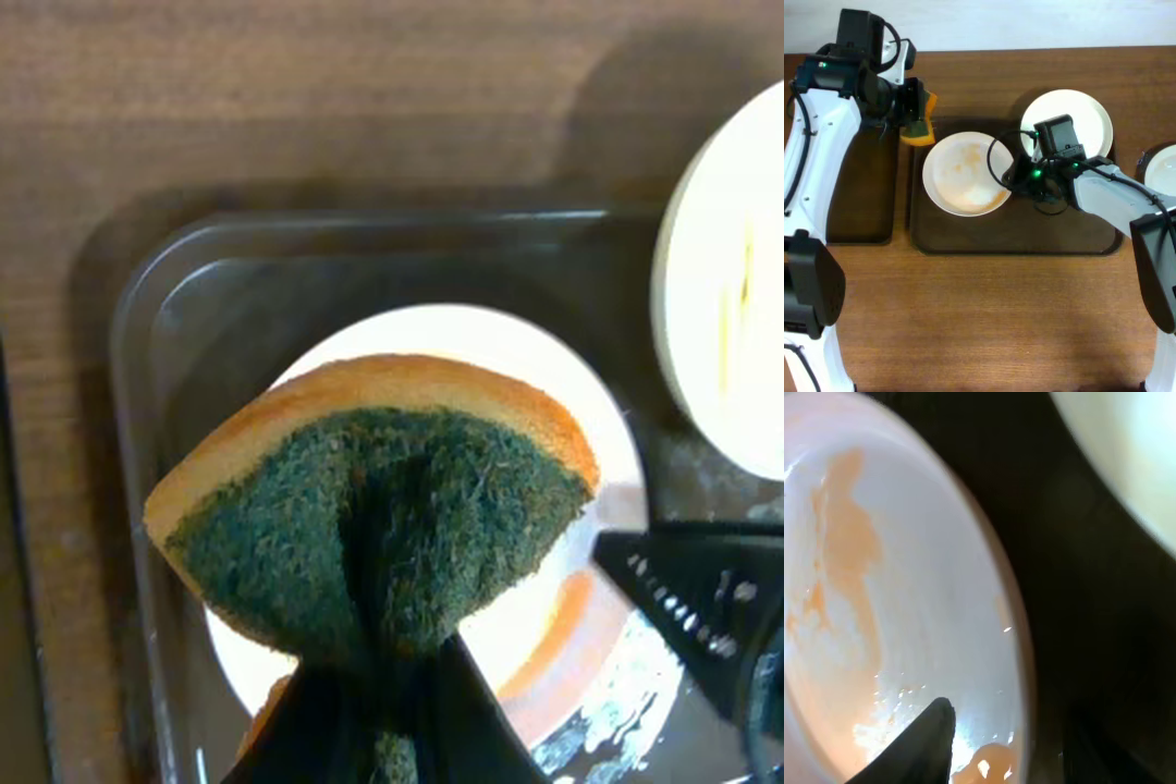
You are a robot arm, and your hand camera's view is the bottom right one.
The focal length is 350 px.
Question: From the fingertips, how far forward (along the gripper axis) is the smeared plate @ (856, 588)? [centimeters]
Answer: 5.1 cm.

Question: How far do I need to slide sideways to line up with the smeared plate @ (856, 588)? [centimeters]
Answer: Left 5.8 cm.

